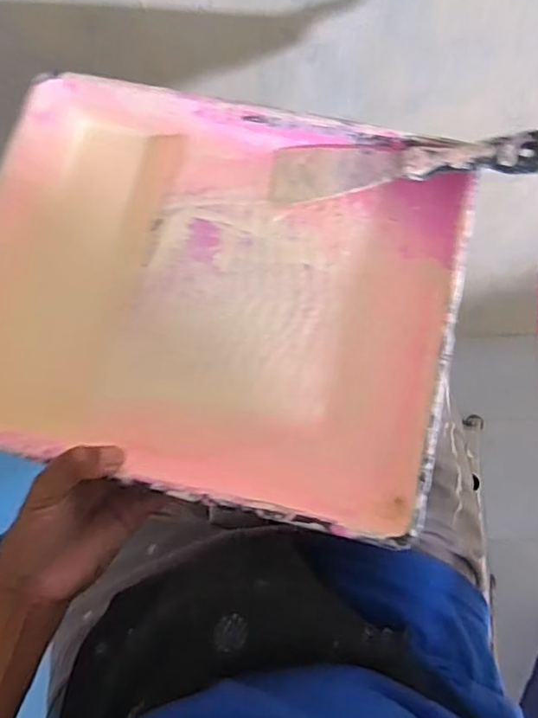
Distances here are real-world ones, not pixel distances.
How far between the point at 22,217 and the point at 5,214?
1.3 centimetres

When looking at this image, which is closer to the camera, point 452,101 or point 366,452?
point 366,452

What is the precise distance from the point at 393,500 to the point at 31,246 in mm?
324

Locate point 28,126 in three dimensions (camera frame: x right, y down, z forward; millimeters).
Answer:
(-187, -183, 443)

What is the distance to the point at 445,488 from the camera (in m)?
0.445

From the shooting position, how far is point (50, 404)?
18.67 inches

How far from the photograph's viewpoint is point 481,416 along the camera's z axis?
86.47 inches

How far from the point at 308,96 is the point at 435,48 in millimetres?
162

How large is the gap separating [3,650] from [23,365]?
181 mm

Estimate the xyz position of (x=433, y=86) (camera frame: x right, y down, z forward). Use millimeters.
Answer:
(196, -324, 630)

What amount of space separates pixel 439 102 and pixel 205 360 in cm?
46.9

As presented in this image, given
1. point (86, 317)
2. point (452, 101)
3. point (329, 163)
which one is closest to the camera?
point (329, 163)

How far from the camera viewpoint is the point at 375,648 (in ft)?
1.295

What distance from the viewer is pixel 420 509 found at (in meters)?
0.363

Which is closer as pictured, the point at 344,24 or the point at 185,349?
the point at 185,349

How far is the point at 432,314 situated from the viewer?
0.402 m

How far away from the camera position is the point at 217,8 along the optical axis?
518 millimetres

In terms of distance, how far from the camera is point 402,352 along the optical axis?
404 millimetres

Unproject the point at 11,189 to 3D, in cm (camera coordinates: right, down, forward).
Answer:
(-19.4, -13.1, 43.8)

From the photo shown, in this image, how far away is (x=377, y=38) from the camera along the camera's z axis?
55.1 cm

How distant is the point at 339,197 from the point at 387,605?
0.973 ft

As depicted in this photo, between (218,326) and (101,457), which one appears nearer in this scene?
(101,457)

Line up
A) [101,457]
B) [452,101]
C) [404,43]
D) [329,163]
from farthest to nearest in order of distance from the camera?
[452,101] > [404,43] > [329,163] > [101,457]
